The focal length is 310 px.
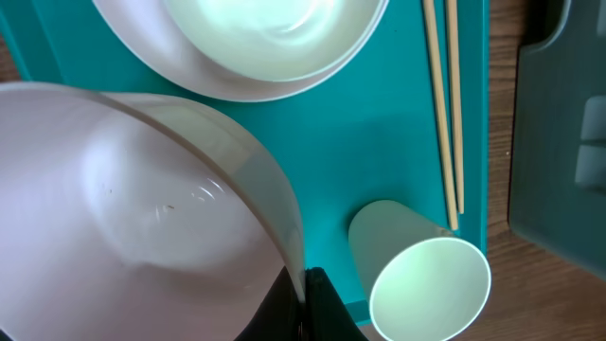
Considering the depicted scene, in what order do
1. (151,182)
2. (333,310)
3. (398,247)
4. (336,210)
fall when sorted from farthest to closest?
(336,210) > (398,247) > (151,182) > (333,310)

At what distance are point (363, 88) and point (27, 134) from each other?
188mm

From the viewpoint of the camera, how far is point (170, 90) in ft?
0.69

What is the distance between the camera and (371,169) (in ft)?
0.80

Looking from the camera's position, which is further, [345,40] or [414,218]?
[414,218]

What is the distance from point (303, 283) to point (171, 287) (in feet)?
0.31

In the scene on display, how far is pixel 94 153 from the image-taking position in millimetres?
124

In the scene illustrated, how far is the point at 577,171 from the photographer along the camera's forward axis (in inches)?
8.17

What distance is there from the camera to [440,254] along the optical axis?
0.687 feet

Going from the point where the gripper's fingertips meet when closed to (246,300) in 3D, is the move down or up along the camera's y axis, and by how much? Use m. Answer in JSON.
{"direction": "down", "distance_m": 0.025}

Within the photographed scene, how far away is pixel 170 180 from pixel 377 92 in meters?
0.16

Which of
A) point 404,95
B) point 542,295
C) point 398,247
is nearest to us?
point 398,247

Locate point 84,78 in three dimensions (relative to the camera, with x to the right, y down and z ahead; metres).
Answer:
(-0.145, -0.062, 0.201)

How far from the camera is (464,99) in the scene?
9.09 inches

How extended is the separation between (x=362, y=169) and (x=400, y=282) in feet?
0.29

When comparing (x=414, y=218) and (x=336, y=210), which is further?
(x=336, y=210)

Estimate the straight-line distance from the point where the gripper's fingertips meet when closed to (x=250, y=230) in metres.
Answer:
0.05

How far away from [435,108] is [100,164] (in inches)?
8.60

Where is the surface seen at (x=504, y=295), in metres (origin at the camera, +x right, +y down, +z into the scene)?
(0.198, 0.122, 0.302)

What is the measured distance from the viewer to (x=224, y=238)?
14.4 centimetres

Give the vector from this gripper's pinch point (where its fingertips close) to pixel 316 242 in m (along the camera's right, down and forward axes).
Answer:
(0.012, 0.026, 0.161)

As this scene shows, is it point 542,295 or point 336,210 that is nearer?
point 336,210

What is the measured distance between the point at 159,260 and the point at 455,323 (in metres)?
0.18

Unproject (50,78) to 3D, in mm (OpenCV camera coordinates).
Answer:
(-161, -59, 194)

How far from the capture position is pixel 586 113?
19.5cm

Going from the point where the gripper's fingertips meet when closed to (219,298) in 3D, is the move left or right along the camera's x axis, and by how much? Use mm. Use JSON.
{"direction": "left", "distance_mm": 38}

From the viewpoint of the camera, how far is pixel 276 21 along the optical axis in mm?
198
